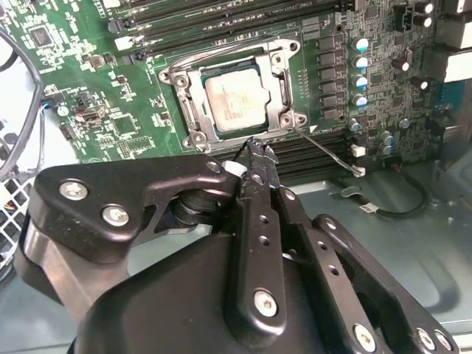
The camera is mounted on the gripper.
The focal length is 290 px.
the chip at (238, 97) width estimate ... 4 cm.
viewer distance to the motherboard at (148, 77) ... 21 cm.
